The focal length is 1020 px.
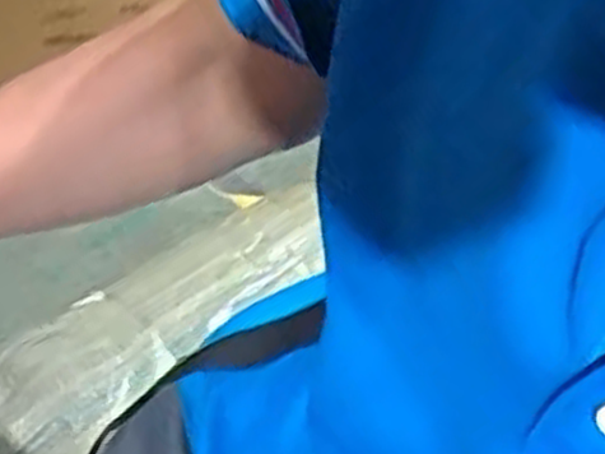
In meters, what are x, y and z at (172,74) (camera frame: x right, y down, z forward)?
(-0.054, -0.063, 0.428)

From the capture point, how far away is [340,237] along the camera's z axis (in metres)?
0.35

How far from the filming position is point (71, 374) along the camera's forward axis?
2.080ft

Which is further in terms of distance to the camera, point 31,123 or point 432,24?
point 31,123

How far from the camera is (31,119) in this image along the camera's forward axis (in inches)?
15.80

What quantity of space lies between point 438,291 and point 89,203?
0.613 ft

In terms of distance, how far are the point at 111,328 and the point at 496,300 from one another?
1.416 feet

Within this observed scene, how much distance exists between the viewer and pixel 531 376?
0.25 meters

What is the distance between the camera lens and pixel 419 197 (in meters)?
0.30

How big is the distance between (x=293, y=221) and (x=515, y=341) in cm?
48.5

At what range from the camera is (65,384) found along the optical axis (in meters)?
0.63

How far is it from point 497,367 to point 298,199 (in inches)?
19.13

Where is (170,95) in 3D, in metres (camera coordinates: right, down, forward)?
(-0.055, -0.055, 0.428)

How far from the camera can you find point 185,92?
0.43m

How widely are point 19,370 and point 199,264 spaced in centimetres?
14.6

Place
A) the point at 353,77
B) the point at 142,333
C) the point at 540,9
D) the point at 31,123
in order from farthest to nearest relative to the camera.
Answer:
1. the point at 142,333
2. the point at 31,123
3. the point at 353,77
4. the point at 540,9

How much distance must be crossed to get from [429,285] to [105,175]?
17.5cm

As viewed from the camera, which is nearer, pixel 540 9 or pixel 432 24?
pixel 540 9

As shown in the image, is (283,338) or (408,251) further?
(283,338)

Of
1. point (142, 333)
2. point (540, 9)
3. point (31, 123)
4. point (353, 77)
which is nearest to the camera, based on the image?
point (540, 9)

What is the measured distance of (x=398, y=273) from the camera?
31.7 centimetres

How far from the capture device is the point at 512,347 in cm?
26.3

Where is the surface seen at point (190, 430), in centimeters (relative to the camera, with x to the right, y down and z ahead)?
(-5.2, 9.6, 47.5)
